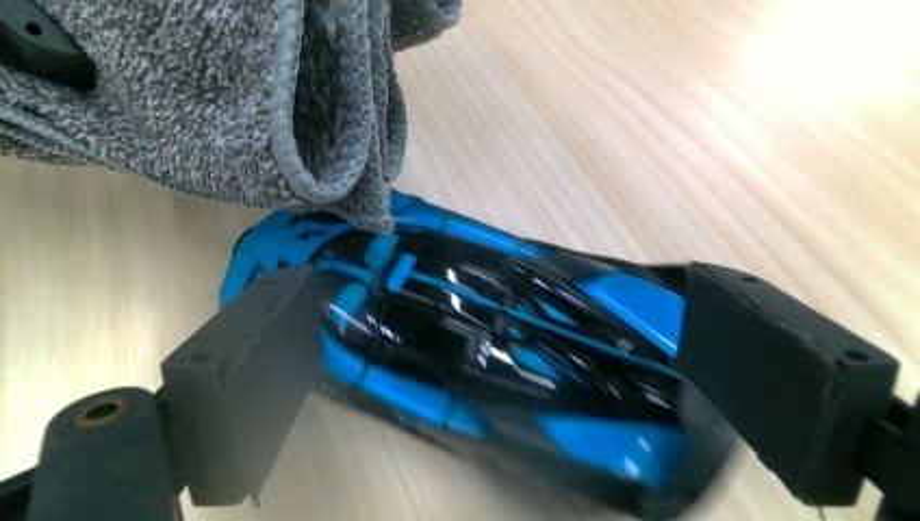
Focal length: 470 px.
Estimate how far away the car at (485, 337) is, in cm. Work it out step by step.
Actual size ≈ 6.1 cm
Edges: (452, 447), (516, 238)
Size in the image = √((516 - 452)² + (447 - 238)²) = 219 px
Distance from the camera = focal length · actual size / size in the image = 470 · 6.1 / 219 = 13.1 cm
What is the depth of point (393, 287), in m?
0.129
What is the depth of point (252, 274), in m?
0.139
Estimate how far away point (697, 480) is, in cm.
10.3
